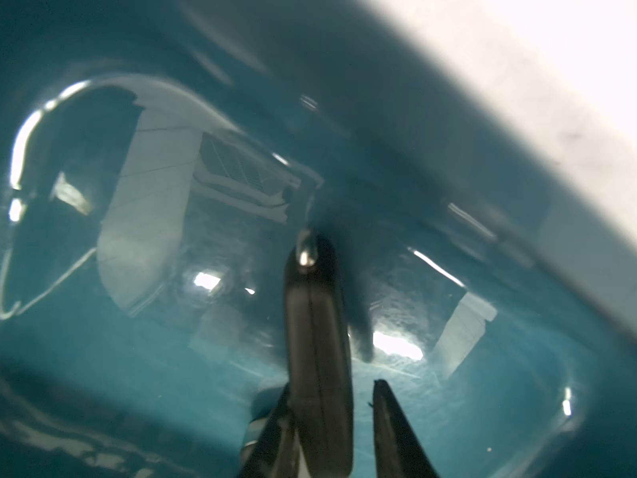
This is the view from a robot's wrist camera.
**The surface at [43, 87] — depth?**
about 0.070 meters

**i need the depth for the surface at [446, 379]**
about 0.104 meters

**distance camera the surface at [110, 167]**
about 0.078 meters

